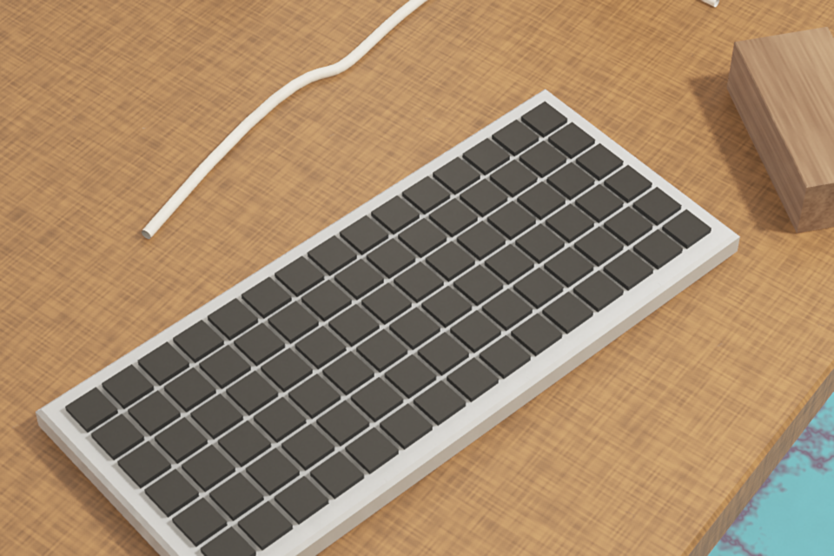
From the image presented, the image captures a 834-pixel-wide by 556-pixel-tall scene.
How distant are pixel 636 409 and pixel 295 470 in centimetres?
15.3

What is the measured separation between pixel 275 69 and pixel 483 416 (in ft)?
0.819

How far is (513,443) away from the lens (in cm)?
86.4

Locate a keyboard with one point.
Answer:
(386, 340)

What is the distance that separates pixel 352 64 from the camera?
3.332 feet

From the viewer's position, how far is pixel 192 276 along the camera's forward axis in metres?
0.926

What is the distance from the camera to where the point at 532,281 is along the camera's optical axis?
0.902 m

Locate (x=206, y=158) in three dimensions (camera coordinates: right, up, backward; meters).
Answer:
(-0.102, 0.058, -0.976)

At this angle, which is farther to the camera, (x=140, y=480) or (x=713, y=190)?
(x=713, y=190)

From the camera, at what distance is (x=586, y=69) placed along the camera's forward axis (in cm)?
101.7

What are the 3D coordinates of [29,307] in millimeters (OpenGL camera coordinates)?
(-176, -13, -914)

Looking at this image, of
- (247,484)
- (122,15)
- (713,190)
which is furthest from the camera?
(122,15)

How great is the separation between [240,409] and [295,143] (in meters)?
0.174

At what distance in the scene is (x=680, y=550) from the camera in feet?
2.719

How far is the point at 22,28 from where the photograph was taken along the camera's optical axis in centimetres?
103.7

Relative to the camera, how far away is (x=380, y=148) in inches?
38.60

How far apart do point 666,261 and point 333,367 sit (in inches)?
6.37

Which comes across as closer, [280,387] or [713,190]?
[280,387]
